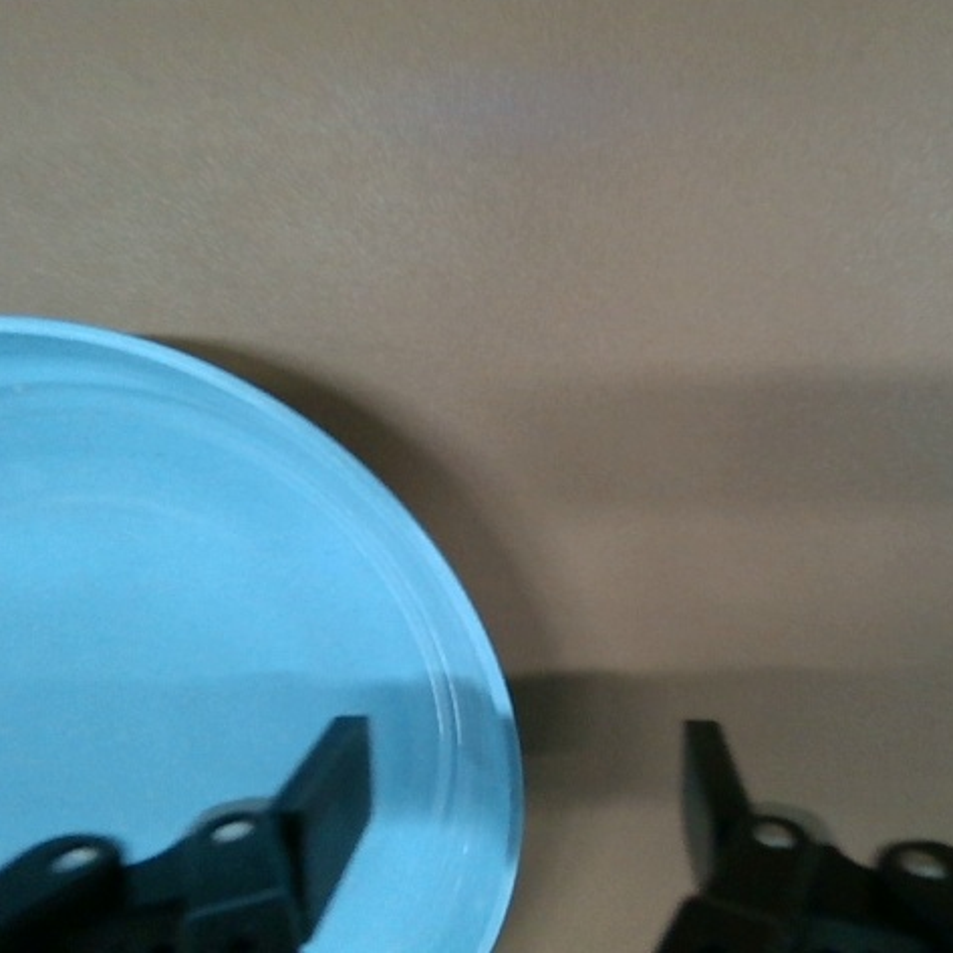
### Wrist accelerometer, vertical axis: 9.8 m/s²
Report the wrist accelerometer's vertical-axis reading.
The wrist accelerometer's vertical axis reads 9.8 m/s².

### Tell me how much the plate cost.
I can't tell the plate's price from a photo.

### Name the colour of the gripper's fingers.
Black

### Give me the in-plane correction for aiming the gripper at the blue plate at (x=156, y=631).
You'd go 86 millimeters to the left and 22 millimeters up.

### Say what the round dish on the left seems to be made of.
Probably plastic

